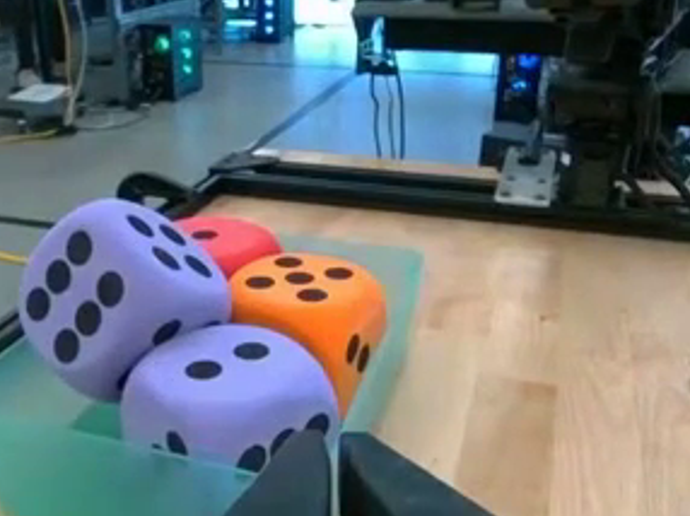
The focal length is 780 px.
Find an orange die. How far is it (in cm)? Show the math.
Pixel: (302, 292)
Endpoints: (258, 260), (371, 355)
Span in the image = √((371 − 258)² + (355 − 260)²) = 148 px
Physical span ≈ 8.9 cm
Depth = focal length × physical span ÷ span in the image = 780 × 8.9 ÷ 148 = 46.9 cm
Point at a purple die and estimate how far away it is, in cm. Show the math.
Pixel: (124, 285)
Endpoints: (36, 345), (185, 239)
Span in the image = √((185 − 36)² + (345 − 239)²) = 183 px
Physical span ≈ 9.3 cm
Depth = focal length × physical span ÷ span in the image = 780 × 9.3 ÷ 183 = 39.6 cm
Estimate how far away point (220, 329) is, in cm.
39.3
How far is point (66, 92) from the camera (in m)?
4.172
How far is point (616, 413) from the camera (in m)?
0.471
